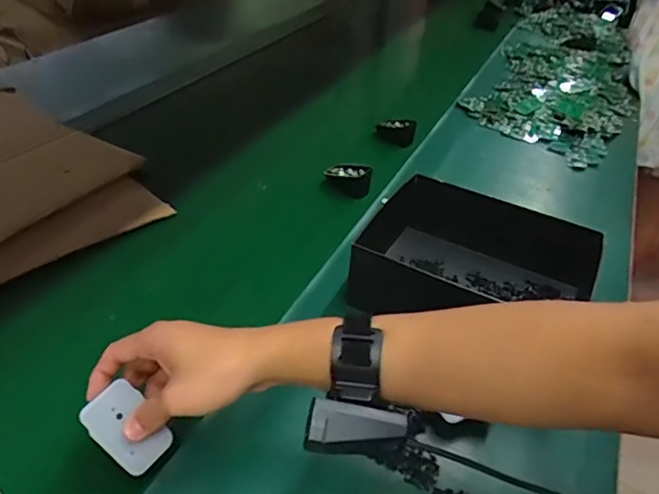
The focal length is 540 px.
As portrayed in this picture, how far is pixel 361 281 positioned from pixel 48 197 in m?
0.472

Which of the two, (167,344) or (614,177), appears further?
(614,177)

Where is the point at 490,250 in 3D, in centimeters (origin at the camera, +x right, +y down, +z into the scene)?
(20.5, 0.4, 68.6)

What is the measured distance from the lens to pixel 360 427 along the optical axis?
14.32 inches

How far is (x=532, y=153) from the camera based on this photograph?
965 mm

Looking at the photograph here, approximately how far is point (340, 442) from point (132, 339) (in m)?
0.182

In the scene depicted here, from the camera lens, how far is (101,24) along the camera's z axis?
6.911 feet

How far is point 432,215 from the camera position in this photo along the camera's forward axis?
69.9 centimetres

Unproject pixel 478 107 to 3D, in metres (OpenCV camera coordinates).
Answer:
(0.307, -0.287, 1.107)

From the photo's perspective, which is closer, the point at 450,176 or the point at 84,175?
the point at 84,175

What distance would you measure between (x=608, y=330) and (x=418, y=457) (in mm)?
214

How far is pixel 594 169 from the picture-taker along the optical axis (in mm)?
924

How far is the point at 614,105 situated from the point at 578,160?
0.294 m

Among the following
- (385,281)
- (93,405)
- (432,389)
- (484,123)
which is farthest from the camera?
(484,123)

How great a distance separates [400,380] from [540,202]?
1.892 feet

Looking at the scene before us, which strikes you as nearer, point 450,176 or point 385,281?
point 385,281

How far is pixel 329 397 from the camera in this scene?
1.244 feet

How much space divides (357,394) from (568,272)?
1.260ft

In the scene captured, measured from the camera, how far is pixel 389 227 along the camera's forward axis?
747 mm

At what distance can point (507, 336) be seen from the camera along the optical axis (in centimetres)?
34.3

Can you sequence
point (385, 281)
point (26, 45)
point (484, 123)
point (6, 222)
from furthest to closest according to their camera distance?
point (26, 45)
point (484, 123)
point (6, 222)
point (385, 281)

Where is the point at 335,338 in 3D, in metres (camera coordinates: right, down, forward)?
(0.004, 0.065, 0.381)

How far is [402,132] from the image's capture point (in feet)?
3.136
